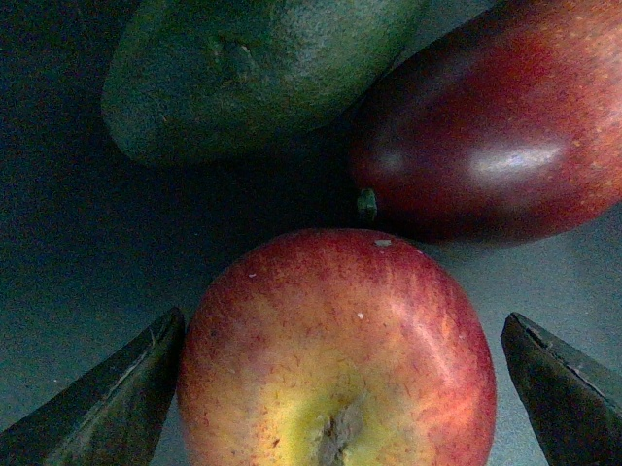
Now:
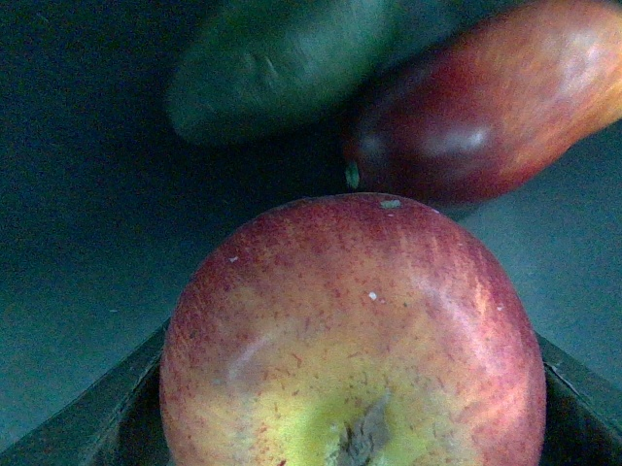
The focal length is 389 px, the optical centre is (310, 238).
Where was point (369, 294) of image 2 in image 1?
moved
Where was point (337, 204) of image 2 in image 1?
moved
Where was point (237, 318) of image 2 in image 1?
moved
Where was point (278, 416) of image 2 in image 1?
moved
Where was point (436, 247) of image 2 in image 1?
moved
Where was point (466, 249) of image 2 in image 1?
moved
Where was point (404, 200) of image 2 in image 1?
moved
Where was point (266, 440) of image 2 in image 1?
moved
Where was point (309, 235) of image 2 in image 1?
moved
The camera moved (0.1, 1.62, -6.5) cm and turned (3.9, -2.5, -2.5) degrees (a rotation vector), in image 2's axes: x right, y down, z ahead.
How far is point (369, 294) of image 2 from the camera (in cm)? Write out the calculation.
In image 1: it moved, so can't triangulate
Estimated depth ≈ 5.7 cm
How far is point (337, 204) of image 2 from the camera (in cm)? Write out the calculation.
In image 1: it moved, so can't triangulate
Estimated depth ≈ 6.8 cm
